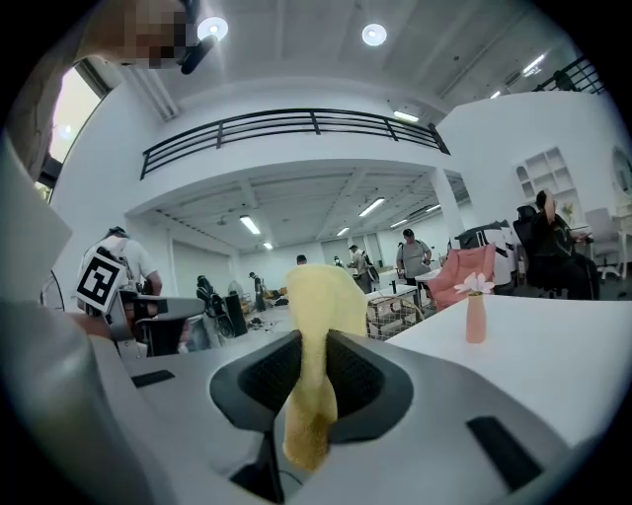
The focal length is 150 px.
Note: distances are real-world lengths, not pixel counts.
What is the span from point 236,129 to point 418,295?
365.7cm

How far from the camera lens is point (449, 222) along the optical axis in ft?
7.131

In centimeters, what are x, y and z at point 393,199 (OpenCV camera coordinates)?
(243.1, -176.0, 420.1)

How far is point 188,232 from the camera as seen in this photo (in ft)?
9.647

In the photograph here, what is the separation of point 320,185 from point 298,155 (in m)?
1.223

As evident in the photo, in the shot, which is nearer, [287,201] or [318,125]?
[318,125]

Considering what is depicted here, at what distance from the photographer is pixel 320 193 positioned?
3.175 metres

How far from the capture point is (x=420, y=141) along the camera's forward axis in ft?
7.813

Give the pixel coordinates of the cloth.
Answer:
[321,295]

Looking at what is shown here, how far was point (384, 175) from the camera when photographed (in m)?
2.809

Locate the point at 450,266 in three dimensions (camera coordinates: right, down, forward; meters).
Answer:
(1.652, 0.138, 1.452)

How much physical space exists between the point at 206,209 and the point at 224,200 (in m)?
0.504

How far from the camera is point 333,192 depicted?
3242mm

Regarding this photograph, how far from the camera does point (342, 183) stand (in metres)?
2.909

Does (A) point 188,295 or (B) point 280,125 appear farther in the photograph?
(A) point 188,295

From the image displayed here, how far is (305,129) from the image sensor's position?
189.9cm

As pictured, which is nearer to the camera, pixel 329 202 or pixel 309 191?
pixel 309 191

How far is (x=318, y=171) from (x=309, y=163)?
65.0 cm
